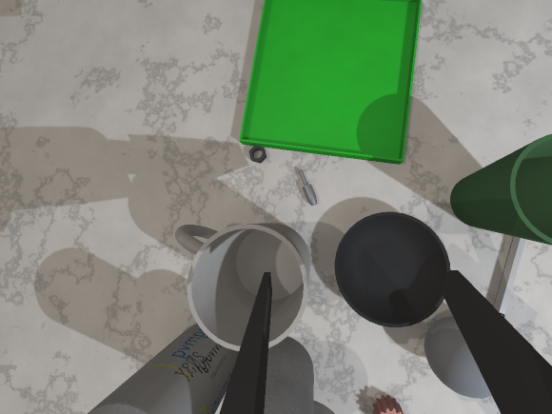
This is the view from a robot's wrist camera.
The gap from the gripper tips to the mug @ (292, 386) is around 4.6 inches.
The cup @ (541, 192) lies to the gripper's right.
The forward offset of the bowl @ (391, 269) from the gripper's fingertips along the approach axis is 3.4 inches.
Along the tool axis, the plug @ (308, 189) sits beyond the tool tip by 5.3 inches.
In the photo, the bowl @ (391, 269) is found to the right of the gripper.
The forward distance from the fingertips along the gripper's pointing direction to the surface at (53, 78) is 9.9 inches.
